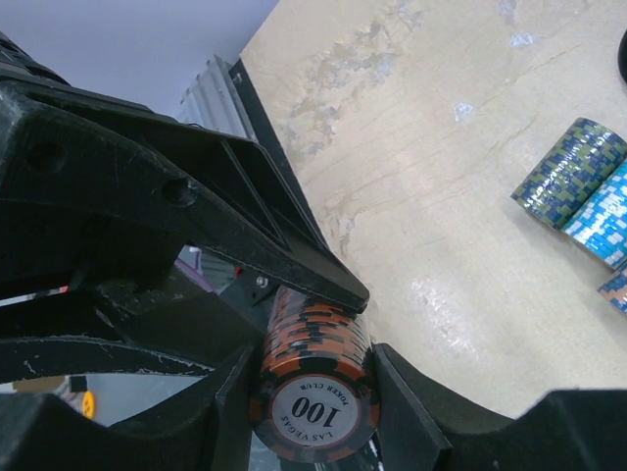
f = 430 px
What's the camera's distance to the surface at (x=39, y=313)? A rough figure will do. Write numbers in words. Thirteen centimetres
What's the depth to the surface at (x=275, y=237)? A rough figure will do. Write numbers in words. Fourteen centimetres
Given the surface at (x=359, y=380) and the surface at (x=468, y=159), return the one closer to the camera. The surface at (x=359, y=380)
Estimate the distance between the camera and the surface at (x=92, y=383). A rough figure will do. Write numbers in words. Seventy-four centimetres
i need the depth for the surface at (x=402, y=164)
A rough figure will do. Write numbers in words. Forty centimetres
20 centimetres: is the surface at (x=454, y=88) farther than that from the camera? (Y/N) Y
